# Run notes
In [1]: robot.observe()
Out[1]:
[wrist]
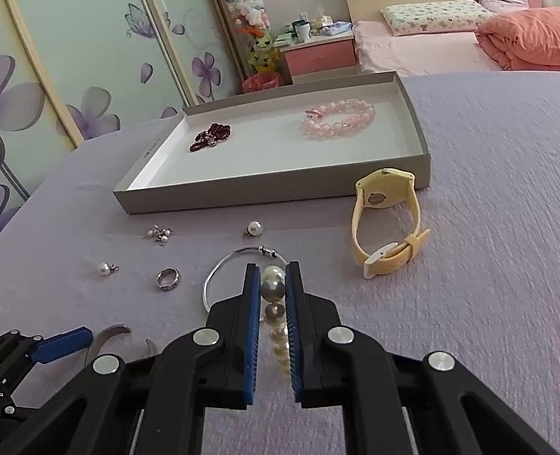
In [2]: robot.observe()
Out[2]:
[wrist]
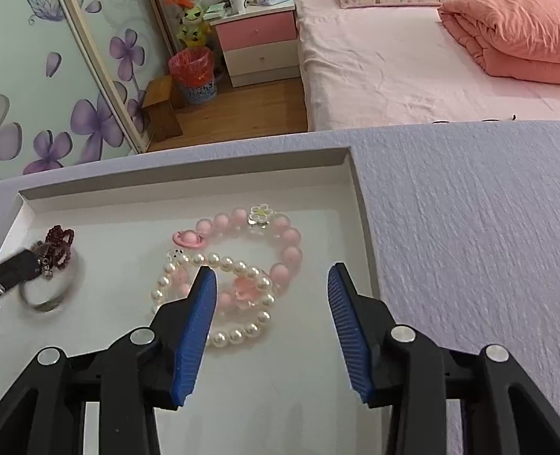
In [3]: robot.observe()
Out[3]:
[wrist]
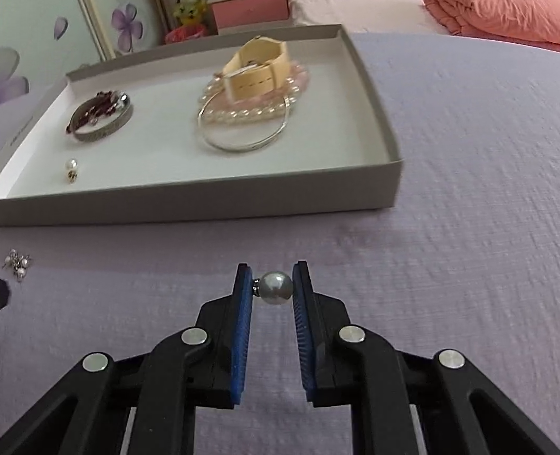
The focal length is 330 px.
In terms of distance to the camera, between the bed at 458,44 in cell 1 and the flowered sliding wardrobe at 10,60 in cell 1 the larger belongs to the bed.
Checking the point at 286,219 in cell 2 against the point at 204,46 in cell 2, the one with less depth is the point at 286,219 in cell 2.
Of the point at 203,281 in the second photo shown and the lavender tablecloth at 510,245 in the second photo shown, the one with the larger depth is the lavender tablecloth at 510,245 in the second photo shown.
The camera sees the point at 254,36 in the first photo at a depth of 1898mm.
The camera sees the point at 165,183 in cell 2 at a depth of 243mm.
